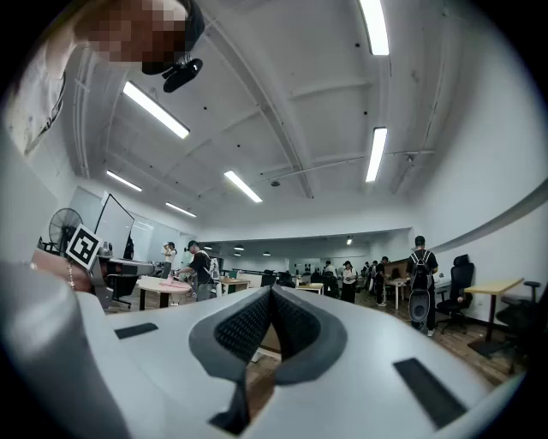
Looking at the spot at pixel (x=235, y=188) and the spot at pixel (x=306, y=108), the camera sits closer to the spot at pixel (x=306, y=108).
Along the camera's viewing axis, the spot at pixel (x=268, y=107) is 1.61 m out.
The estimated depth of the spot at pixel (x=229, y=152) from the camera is 2.71 m.
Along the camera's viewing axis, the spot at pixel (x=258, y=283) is 3.54 m out.
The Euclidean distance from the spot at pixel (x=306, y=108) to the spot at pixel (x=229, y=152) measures 1.91 m.
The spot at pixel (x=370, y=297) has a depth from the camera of 3.87 m.
